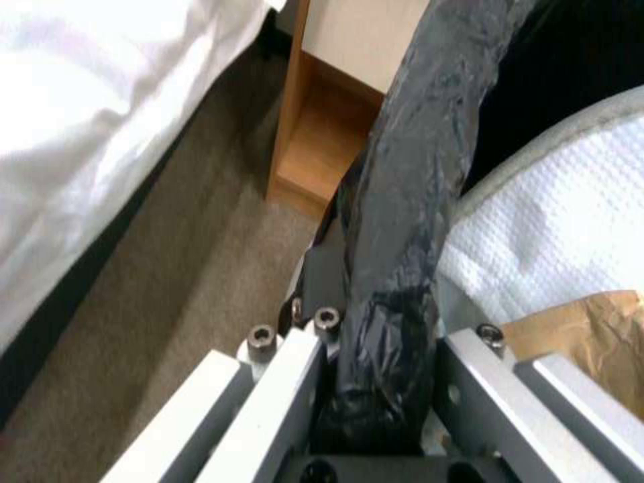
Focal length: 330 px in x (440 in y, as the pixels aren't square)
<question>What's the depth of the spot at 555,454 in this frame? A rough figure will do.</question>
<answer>About 56 millimetres</answer>
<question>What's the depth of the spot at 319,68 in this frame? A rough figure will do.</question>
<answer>About 822 millimetres</answer>
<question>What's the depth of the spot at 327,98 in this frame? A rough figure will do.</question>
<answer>About 800 millimetres</answer>
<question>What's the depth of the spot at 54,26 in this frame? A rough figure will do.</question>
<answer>About 133 millimetres</answer>
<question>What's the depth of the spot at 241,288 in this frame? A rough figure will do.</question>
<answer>About 591 millimetres</answer>
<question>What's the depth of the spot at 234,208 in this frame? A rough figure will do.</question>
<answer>About 661 millimetres</answer>
